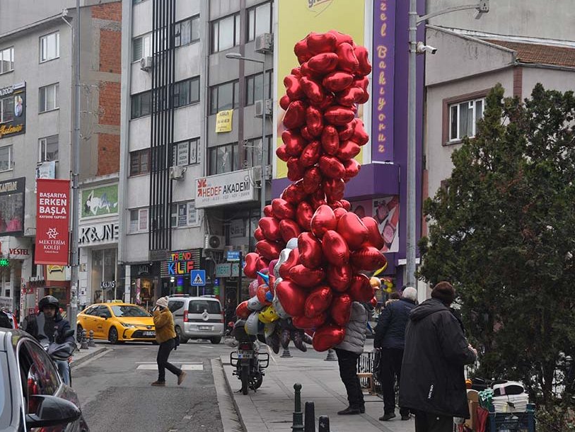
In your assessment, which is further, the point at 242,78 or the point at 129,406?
the point at 242,78

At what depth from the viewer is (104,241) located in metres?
59.7

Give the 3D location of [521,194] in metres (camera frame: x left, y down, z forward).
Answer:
(-2.45, -0.23, 11.72)

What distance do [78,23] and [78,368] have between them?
14014 millimetres

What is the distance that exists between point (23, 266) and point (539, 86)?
195ft

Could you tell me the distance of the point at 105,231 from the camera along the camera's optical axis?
59.5 metres

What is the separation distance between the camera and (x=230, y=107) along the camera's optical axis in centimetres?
5116

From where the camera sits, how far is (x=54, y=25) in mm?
65639

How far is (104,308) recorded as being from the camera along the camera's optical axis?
38639 mm

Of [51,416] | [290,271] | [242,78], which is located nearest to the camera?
[51,416]

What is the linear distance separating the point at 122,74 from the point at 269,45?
1427cm

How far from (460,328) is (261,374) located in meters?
9.51

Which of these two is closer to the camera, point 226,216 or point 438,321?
point 438,321

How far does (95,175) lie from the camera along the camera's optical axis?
63488mm

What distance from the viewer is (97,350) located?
3209 centimetres

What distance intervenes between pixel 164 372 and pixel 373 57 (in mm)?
21101

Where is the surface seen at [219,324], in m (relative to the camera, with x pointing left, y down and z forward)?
(2.39, 3.82, 39.22)

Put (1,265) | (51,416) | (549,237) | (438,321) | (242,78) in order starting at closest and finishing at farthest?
(51,416) < (438,321) < (549,237) < (242,78) < (1,265)

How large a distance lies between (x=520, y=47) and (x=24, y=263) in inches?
1564

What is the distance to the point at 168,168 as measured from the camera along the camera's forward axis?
2169 inches

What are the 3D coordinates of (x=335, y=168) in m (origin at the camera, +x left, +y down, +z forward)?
(-0.73, -0.72, 16.85)

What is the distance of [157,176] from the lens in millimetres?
56014
